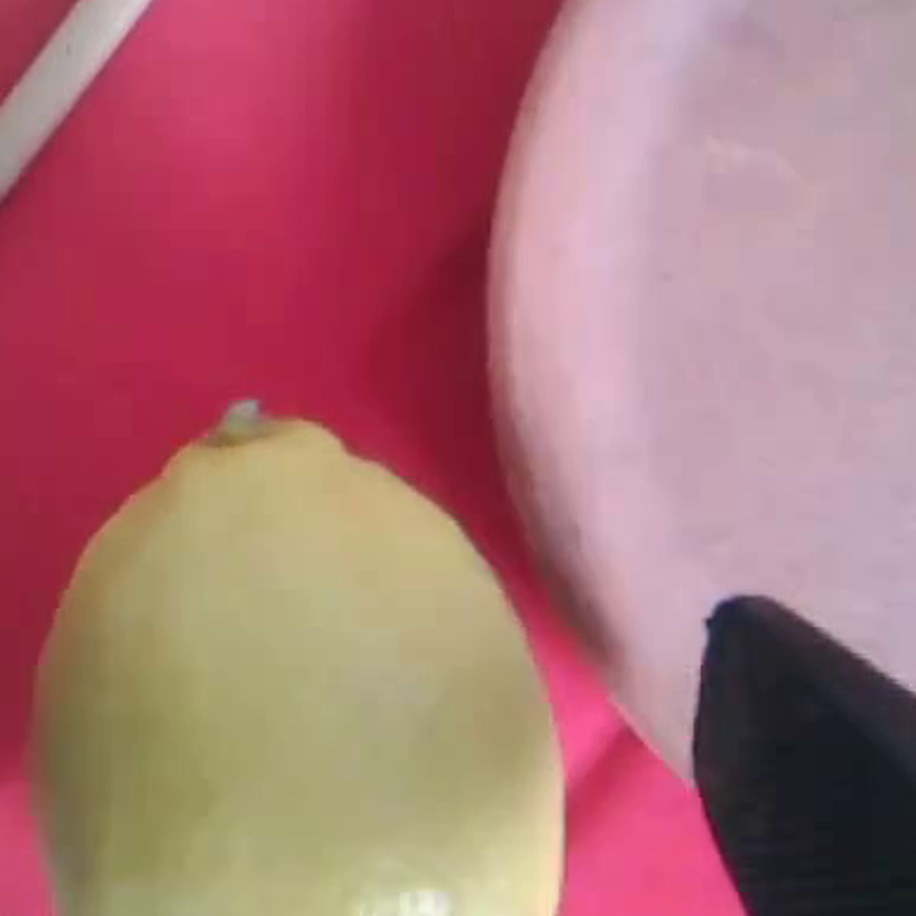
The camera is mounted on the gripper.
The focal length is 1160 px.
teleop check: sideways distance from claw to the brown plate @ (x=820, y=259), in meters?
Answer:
0.058 to the right
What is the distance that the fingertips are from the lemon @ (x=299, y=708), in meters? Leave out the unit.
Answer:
0.016
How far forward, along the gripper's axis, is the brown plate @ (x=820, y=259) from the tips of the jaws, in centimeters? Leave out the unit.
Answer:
3.2
